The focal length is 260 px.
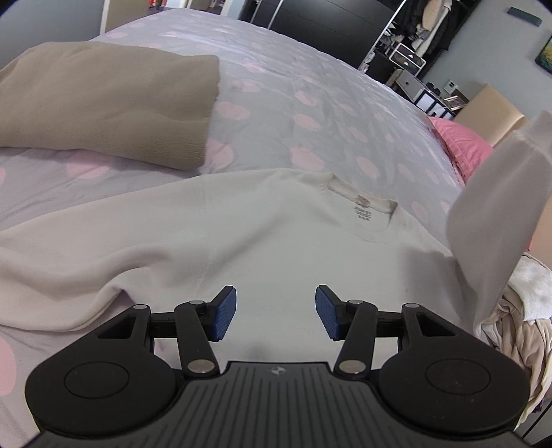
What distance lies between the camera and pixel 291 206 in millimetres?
381

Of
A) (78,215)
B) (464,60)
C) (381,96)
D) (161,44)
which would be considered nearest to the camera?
(78,215)

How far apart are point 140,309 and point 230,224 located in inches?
9.22

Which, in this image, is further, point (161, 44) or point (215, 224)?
point (161, 44)

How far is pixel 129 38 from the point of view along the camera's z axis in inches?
21.39

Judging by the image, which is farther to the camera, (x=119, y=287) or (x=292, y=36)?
(x=292, y=36)

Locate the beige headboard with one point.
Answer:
(493,107)

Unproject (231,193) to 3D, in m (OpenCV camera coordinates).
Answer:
(-0.064, -0.049, 0.342)

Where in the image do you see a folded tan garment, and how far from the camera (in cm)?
(103, 100), 26.3 cm

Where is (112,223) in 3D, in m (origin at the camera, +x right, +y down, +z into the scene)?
(-0.191, -0.007, 0.251)

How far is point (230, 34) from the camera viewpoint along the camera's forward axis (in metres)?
0.804

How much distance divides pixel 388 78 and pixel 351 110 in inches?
74.09

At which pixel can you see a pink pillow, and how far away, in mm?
(462, 148), 944 mm

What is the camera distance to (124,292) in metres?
0.219

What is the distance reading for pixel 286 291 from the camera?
29.9 centimetres

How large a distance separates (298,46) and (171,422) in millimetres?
1395

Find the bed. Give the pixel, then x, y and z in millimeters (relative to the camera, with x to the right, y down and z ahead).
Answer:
(310, 103), at (86, -348, 645)

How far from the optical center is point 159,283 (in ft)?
0.796

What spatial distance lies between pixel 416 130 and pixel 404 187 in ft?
2.003

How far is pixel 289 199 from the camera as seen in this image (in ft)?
1.275

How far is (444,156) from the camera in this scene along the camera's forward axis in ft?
3.287
